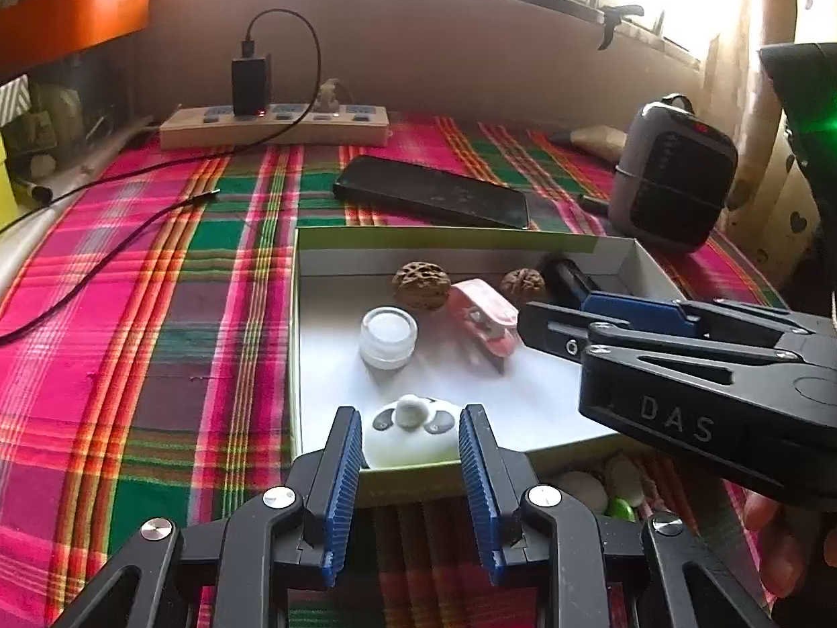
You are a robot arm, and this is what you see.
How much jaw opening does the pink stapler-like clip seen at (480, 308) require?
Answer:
The pink stapler-like clip seen at (480, 308) is approximately 2.6cm in width.
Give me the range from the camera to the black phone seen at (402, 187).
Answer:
Along the camera's viewing axis, the black phone seen at (402, 187) is 32.5cm out.
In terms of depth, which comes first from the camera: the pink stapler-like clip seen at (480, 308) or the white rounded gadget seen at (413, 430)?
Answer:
Comparing the pink stapler-like clip seen at (480, 308) with the white rounded gadget seen at (413, 430), the nearer to the camera is the white rounded gadget.
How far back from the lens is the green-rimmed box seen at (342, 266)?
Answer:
From where the picture was taken, the green-rimmed box seen at (342, 266) is about 24.3cm away.
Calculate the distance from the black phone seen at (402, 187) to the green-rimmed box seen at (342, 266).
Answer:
The distance from the black phone seen at (402, 187) to the green-rimmed box seen at (342, 266) is 11.5cm.
